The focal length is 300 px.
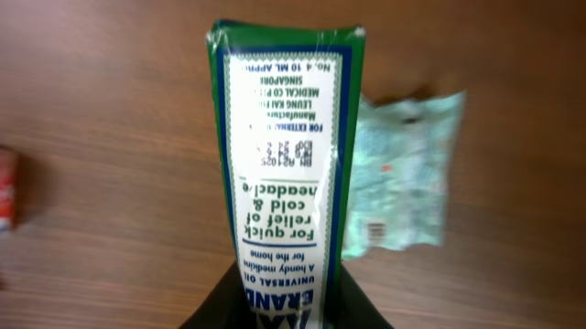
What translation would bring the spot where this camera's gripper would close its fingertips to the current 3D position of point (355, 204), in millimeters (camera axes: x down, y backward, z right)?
(-5, -126, 49)

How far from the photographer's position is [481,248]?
273 millimetres

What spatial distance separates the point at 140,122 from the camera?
0.216m

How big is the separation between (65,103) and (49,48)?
36 mm

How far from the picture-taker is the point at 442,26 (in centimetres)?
21.0

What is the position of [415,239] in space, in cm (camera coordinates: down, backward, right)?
(5.9, -22.8, 9.6)

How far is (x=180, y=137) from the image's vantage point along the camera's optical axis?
0.222 meters

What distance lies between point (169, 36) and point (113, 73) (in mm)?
48

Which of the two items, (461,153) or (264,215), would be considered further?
(461,153)

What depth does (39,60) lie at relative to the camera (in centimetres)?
19.9

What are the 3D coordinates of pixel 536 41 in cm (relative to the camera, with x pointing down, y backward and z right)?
(-9.1, -21.8, 18.2)

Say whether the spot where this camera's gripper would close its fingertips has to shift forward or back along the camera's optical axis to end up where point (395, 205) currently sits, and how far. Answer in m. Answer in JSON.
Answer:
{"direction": "forward", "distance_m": 0.123}

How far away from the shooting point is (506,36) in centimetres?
21.5

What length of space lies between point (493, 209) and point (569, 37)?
5.66 inches

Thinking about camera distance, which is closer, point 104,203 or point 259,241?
point 259,241

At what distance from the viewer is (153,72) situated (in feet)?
0.677

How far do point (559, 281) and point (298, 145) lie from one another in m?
0.374

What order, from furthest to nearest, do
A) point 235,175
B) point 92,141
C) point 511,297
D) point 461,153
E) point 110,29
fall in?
point 511,297 → point 461,153 → point 92,141 → point 110,29 → point 235,175

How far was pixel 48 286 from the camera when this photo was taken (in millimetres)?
255

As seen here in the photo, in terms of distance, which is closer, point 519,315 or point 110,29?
point 110,29

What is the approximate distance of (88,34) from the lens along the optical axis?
0.644 feet

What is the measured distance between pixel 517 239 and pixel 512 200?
1.71 inches

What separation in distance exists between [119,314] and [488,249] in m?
0.346

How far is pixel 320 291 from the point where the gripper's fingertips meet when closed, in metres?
0.028

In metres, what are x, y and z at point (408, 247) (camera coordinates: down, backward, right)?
(0.076, -0.267, 0.107)

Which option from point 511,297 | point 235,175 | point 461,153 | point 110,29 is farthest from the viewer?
point 511,297

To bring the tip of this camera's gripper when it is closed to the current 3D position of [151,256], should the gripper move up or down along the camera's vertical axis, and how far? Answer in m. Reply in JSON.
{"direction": "down", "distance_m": 0.044}
